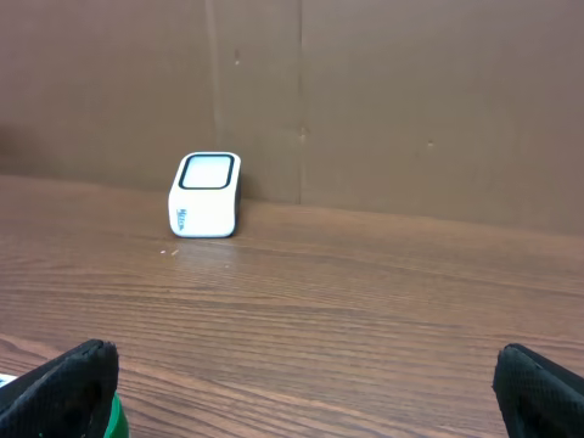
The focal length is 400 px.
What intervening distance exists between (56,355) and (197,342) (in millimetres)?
122

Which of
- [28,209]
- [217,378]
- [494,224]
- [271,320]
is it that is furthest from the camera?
[28,209]

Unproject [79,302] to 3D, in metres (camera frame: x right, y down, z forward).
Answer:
(-0.225, 0.089, 0.426)

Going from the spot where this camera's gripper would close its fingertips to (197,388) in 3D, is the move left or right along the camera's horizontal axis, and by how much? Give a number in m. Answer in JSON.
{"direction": "left", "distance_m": 0.079}

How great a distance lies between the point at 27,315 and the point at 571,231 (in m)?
0.693

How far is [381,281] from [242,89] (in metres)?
0.361

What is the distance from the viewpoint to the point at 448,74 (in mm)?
515

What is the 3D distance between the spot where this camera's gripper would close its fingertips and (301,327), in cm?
29.8

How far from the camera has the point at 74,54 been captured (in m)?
0.675

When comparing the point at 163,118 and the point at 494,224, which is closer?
the point at 494,224

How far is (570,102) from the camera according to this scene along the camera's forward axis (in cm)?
48.7

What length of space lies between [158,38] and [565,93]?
582 mm

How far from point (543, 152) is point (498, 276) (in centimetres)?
19.6

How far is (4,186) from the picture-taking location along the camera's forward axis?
74.5 cm

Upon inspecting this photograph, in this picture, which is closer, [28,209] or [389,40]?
[389,40]

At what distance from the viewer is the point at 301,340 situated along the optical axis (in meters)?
0.370

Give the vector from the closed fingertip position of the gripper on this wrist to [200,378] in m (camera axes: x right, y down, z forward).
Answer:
(-0.079, 0.098, 0.235)

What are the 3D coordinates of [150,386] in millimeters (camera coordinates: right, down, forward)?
(-114, 136, 323)

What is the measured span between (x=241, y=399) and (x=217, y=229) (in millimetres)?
275

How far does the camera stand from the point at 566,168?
51.9 centimetres

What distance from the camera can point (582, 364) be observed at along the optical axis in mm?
332

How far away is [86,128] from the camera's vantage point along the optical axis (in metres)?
0.732

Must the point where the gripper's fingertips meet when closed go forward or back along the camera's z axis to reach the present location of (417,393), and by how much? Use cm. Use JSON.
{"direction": "forward", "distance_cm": 21.6}

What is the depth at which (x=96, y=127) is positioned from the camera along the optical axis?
72.4 cm

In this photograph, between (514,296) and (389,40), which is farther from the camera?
(389,40)

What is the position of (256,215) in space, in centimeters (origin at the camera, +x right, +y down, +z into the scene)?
(-5.6, -0.5, 62.5)

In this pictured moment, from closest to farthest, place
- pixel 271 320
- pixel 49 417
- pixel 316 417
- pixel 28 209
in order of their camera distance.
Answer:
pixel 49 417
pixel 316 417
pixel 271 320
pixel 28 209
